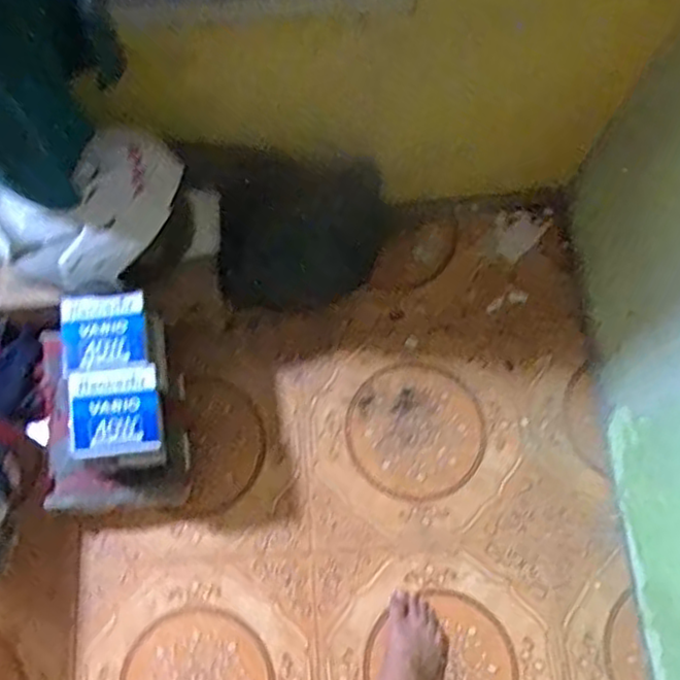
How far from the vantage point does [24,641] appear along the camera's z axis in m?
1.196

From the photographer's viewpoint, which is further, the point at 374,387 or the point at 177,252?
the point at 374,387

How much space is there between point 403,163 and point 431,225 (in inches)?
5.41

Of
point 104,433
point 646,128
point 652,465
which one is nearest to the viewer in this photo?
point 104,433

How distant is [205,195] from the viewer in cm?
119.1

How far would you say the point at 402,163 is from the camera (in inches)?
52.79

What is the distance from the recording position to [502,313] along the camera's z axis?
4.592 feet

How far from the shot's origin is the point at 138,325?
3.444ft

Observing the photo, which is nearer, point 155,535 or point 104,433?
point 104,433

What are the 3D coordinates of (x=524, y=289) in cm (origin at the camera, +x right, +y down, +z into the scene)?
(35.6, -9.9, 141.4)

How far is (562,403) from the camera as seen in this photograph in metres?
1.325

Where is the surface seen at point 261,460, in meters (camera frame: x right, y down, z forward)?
(-0.139, 0.212, 1.280)

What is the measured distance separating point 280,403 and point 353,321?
0.207 meters

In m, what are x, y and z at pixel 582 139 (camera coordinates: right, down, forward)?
(0.451, -0.373, 1.366)

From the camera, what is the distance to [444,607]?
1.219 meters

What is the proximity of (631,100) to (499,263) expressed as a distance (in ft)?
1.202

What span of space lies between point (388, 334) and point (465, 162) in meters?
0.352

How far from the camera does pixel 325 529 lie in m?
1.268

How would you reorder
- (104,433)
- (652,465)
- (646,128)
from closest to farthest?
1. (104,433)
2. (652,465)
3. (646,128)

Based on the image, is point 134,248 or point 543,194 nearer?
point 134,248

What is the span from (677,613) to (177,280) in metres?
0.942

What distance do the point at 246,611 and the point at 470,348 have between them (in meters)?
0.615

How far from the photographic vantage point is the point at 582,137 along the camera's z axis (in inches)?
53.76
